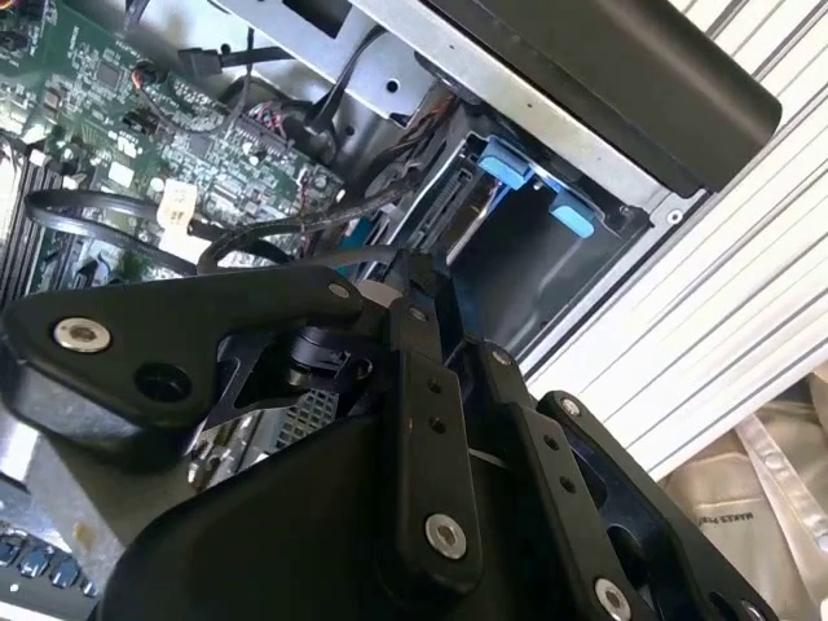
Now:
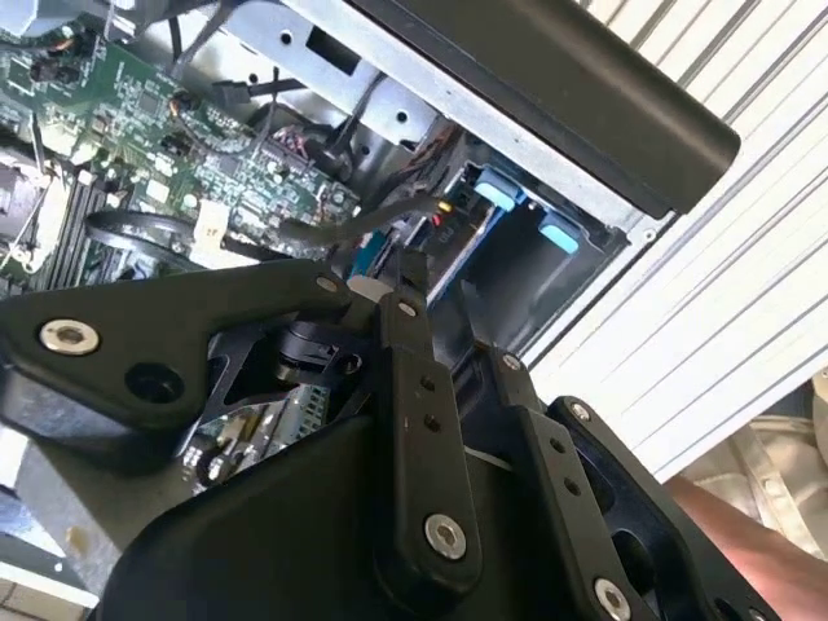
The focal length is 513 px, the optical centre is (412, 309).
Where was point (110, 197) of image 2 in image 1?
[67, 180]
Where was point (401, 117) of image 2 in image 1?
[391, 86]
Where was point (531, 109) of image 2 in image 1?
[546, 68]
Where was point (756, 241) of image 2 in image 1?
[761, 228]
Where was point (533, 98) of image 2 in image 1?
[550, 55]
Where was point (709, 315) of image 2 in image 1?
[711, 305]
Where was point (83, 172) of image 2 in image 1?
[35, 152]
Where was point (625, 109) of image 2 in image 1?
[655, 68]
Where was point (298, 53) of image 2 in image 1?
[274, 12]
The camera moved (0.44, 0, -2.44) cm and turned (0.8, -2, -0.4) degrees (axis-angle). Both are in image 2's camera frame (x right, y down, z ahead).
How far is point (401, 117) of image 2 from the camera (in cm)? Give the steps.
Same point in image 1: (391, 86)
Lens distortion: small
With the camera's turn undone = (391, 86) rotated by (-0.8, 2, 0.4) degrees = (411, 95)
Shift in y = 95 - 117 = -22 px
Pixels from centre = 95 - 309 = -214 px
Depth = (focal length * move down - pixels from centre * move ahead) / shift = (513 * 0 - (-214) * (-2.44)) / (-22) = (0 - 522.16) / (-22) = -522.16 / (-22) = 23.7 cm
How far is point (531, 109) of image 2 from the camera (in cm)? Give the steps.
Same point in image 1: (546, 68)
Lens distortion: small
With the camera's turn undone = (546, 68) rotated by (-0.8, 2, 0.4) degrees = (566, 75)
Shift in x = 566 - 531 = 35 px
Pixels from centre = 566 - 412 = 154 px
Depth = (focal length * move right - pixels from centre * move ahead) / shift = (513 * 0.44 - 154 * (-2.44)) / 35 = (225.72 - (-375.76)) / 35 = 601.48 / 35 = 17.2 cm
